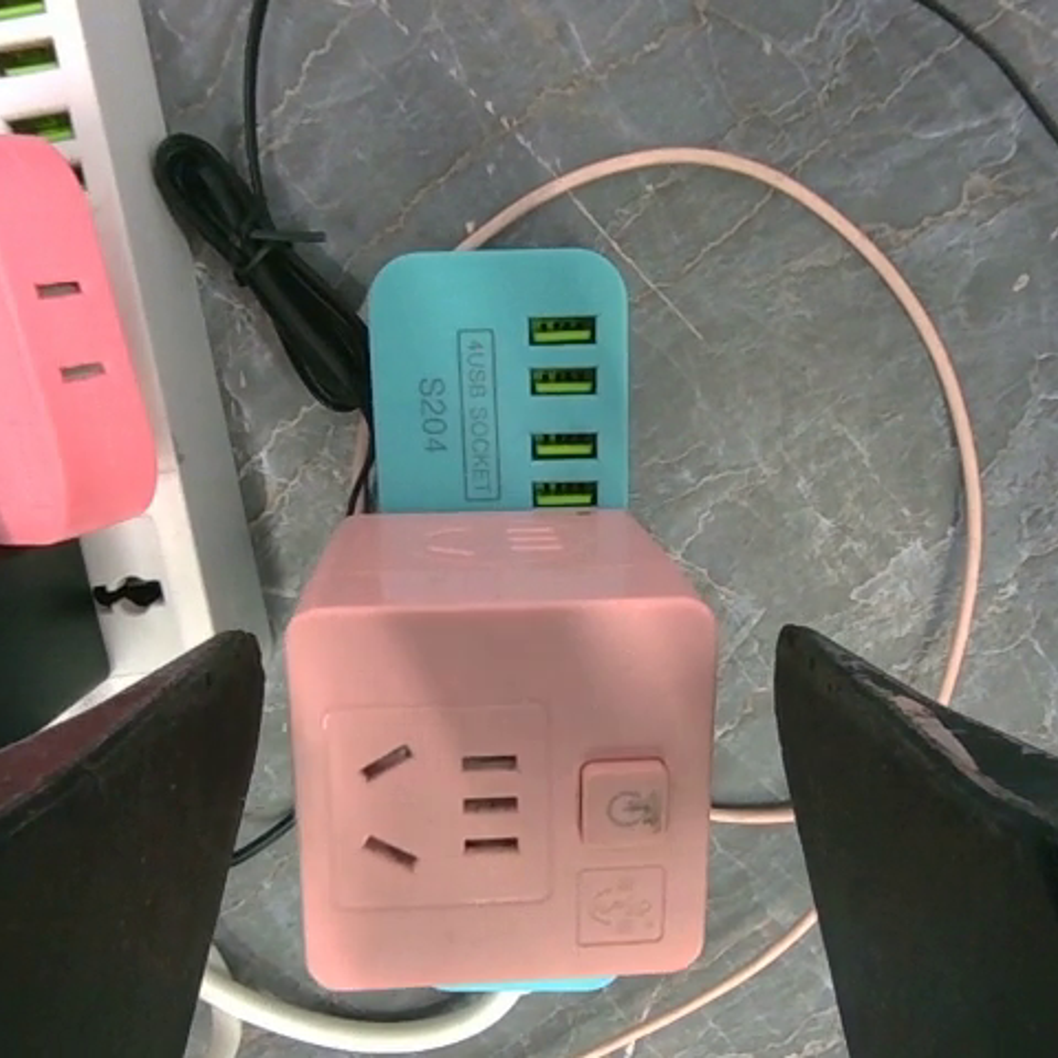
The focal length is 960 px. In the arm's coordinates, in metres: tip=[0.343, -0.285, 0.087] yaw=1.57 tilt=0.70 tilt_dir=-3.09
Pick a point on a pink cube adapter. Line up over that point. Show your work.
Pink cube adapter: at (501, 644)
Where the gripper would land: (513, 651)
Offset right in the image ≈ 0.000 m
Offset up in the image ≈ 0.007 m
Image right, in the arm's axes = (cos(yaw), sin(yaw)) = (cos(1.57), sin(1.57)) = (0.001, 1.000)
Image up, in the arm's axes = (-sin(yaw), cos(yaw)) = (-1.000, 0.001)
Move = offset right × image right + offset up × image up = 0.000 × (0.001, 1.000) + 0.007 × (-1.000, 0.001) = (-0.007, 0.000) m
Goal = tip + move = (0.343, -0.285) + (-0.007, 0.000) = (0.336, -0.285) m
Length of the move = √((-0.007)² + 0.000²) = 0.007 m
Lined up to begin with (within 0.02 m)? 0.007 < 0.02, so yes
